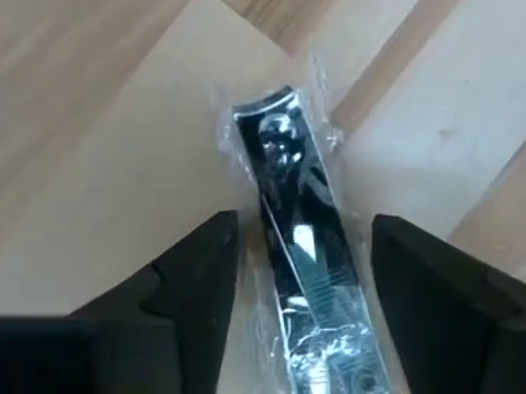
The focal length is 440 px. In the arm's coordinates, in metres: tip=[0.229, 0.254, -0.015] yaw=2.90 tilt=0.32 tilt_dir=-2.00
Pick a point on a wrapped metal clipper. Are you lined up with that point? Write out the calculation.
Wrapped metal clipper: pixel (294, 232)
Where the gripper would land: (305, 227)
Offset right in the image ≈ -0.004 m
Offset up in the image ≈ 0.000 m
Image right, in the arm's axes = (cos(yaw), sin(yaw)) = (cos(2.90), sin(2.90)) = (-0.971, 0.239)
Image up, in the arm's axes = (-sin(yaw), cos(yaw)) = (-0.239, -0.971)
Move = offset right × image right + offset up × image up = -0.004 × (-0.971, 0.239) + 0.000 × (-0.239, -0.971) = (0.004, -0.001) m
Goal = tip + move = (0.229, 0.254) + (0.004, -0.001) = (0.233, 0.253) m
Distance to move = √(0.004² + (-0.001)²) = 0.004 m
Lined up (within 0.02 m)? 0.004 < 0.02, so yes
